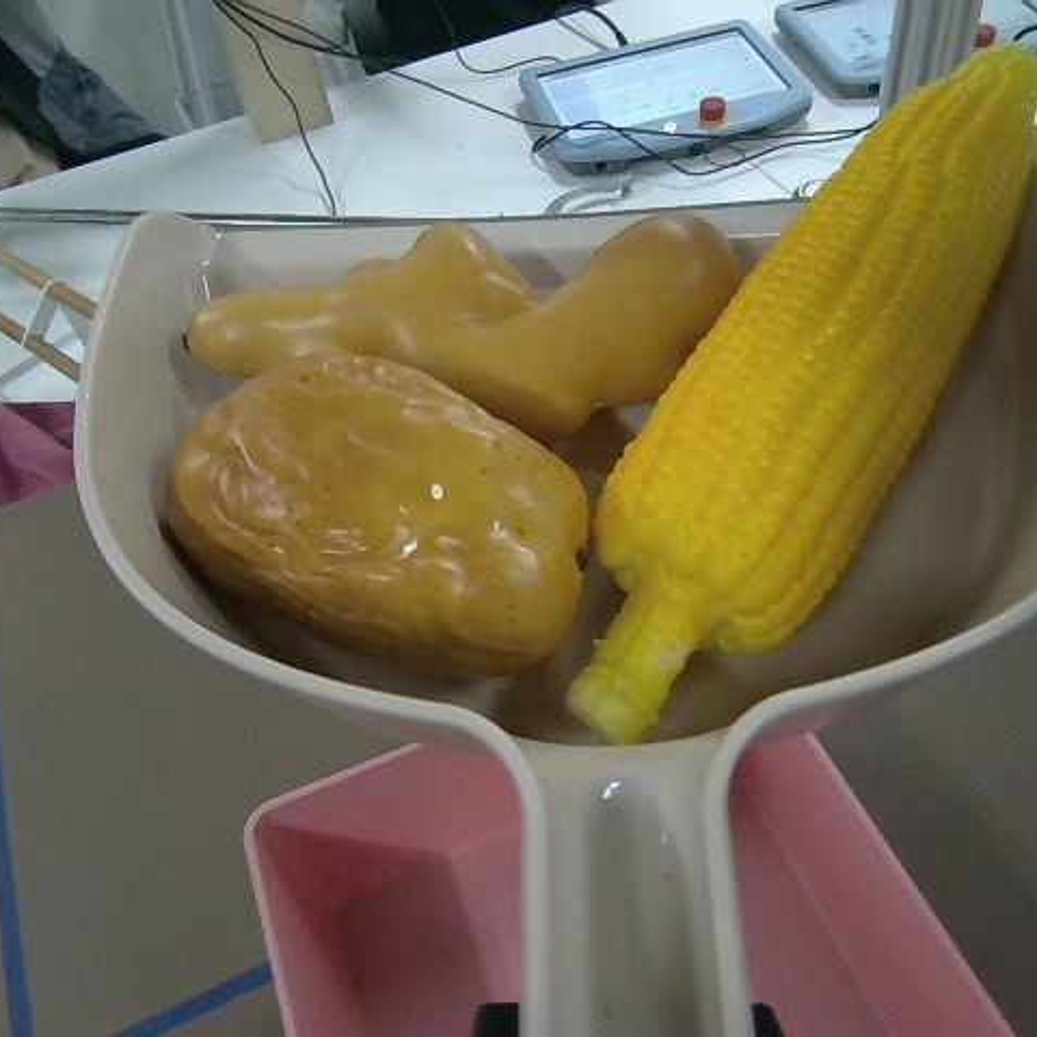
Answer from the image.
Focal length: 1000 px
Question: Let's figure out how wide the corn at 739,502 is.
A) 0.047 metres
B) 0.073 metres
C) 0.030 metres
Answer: A

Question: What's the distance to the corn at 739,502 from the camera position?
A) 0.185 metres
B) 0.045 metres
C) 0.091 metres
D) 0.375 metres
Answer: A

